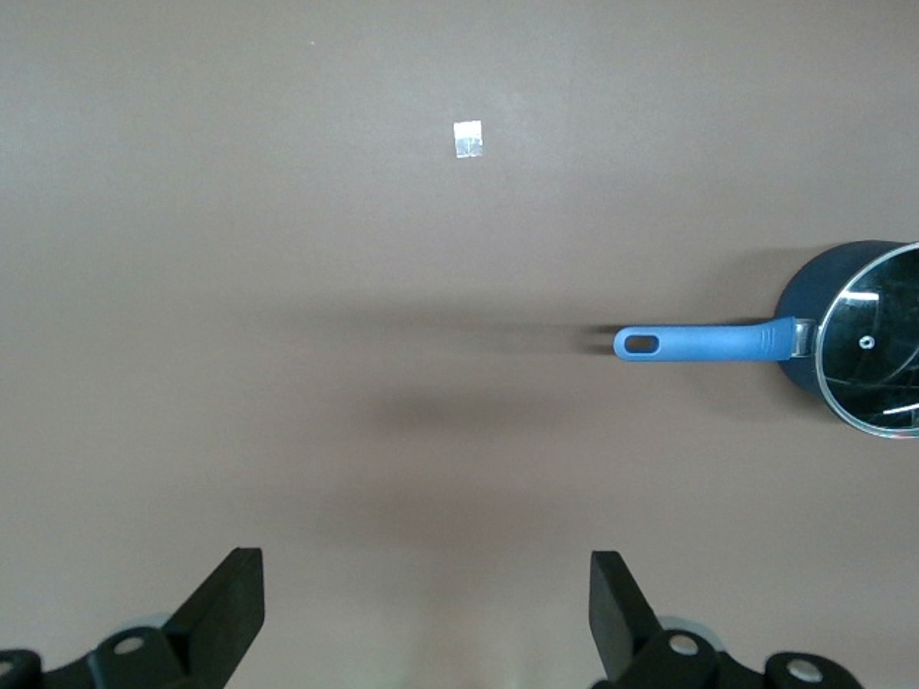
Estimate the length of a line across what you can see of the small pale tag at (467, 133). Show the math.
Actual size ≈ 3.1 cm
Edge pixels: (466, 121), (470, 156)
Apparent size = sqrt((470 - 466)^2 + (156 - 121)^2) = 35 px
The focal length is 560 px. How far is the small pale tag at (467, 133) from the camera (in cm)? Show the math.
Distance = focal length * actual size / apparent size = 560 * 3.1 / 35 = 49.6 cm
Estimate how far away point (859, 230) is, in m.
0.517
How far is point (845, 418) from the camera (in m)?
0.484
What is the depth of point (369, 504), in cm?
60.3
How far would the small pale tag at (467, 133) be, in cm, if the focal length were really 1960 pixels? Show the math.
Distance = focal length * actual size / apparent size = 1960 * 3.1 / 35 = 173.6 cm
